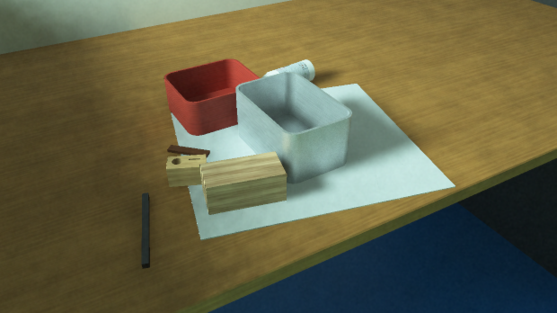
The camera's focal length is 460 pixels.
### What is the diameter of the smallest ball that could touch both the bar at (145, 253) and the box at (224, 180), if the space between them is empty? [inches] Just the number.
3.2

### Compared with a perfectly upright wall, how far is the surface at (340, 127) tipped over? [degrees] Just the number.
0

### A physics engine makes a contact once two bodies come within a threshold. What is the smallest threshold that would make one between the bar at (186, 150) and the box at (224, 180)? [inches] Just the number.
3.3

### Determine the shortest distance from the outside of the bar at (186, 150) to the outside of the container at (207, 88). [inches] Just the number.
1.8

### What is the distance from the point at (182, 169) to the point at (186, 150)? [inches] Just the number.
3.7

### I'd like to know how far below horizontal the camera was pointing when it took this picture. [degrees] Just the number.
36

